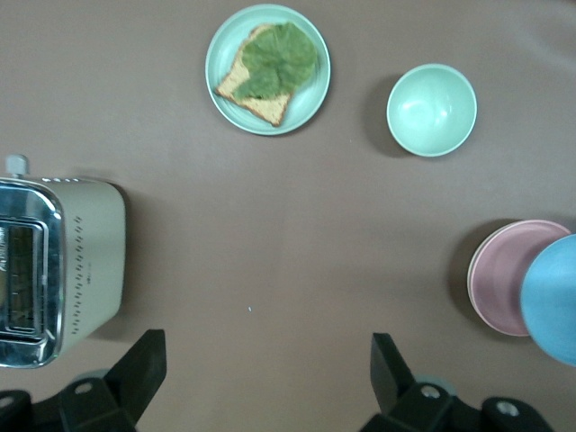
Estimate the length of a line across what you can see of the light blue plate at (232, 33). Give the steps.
Actual size ≈ 19.8 cm
Opposite edges: (205, 69), (329, 69)
Size in the image = 329 - 205 = 124 px
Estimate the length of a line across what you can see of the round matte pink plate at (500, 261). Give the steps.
Actual size ≈ 18.4 cm
Opposite edges: (488, 324), (531, 221)
Size in the image = √((531 - 488)² + (324 - 221)²) = 112 px
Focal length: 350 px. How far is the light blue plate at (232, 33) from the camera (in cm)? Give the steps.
Depth = focal length × actual size / size in the image = 350 × 19.8 / 124 = 55.9 cm
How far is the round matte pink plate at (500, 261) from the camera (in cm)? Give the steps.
Depth = focal length × actual size / size in the image = 350 × 18.4 / 112 = 57.5 cm
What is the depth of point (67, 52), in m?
0.576
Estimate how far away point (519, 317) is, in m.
0.578
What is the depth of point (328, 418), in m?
0.640
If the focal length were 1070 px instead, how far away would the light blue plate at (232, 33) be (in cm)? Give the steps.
Depth = focal length × actual size / size in the image = 1070 × 19.8 / 124 = 170.9 cm
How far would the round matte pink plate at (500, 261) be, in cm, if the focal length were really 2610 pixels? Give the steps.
Depth = focal length × actual size / size in the image = 2610 × 18.4 / 112 = 428.8 cm
